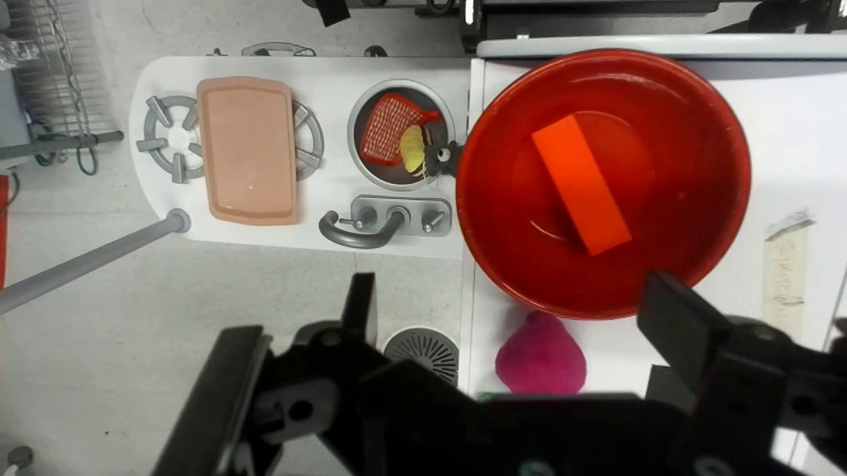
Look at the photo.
How wide is the orange block at pixel (x=560, y=139) where the fingers would close on it?
~3 cm

Can u tell how long the orange block at pixel (x=560, y=139) is
~9 cm

